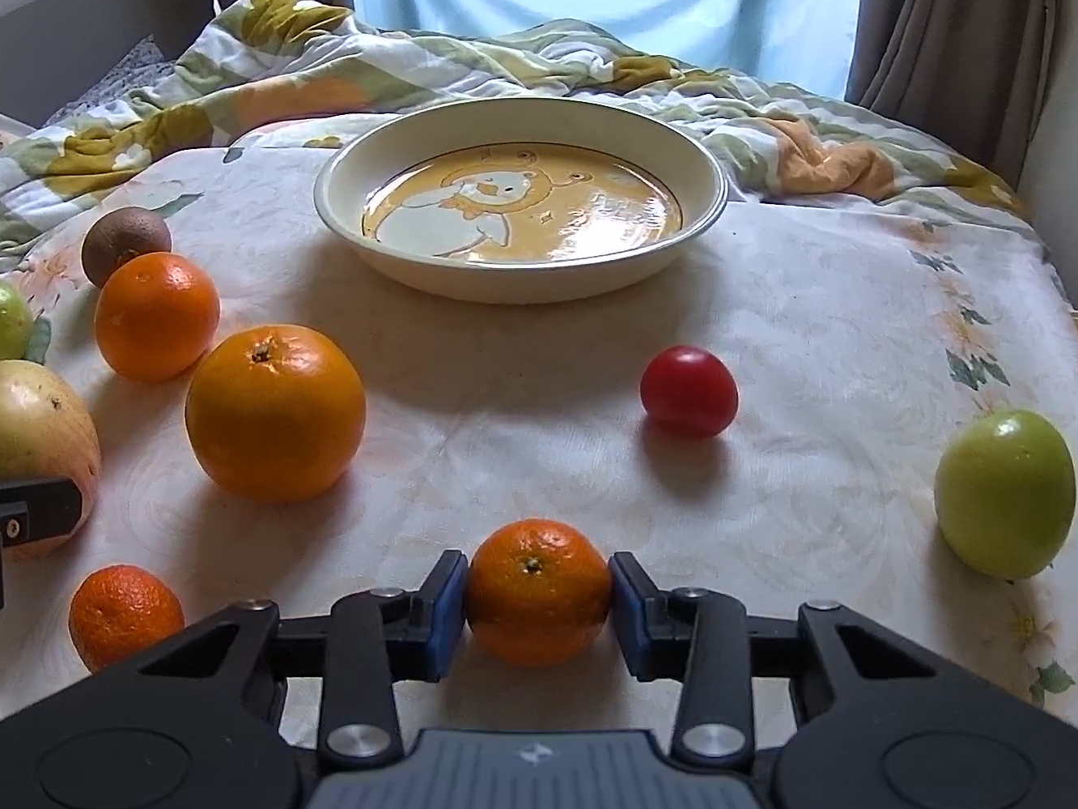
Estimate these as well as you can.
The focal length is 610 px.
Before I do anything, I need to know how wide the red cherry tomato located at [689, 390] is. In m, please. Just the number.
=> 0.033
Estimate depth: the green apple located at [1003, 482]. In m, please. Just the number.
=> 0.137
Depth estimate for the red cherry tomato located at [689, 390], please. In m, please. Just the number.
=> 0.188
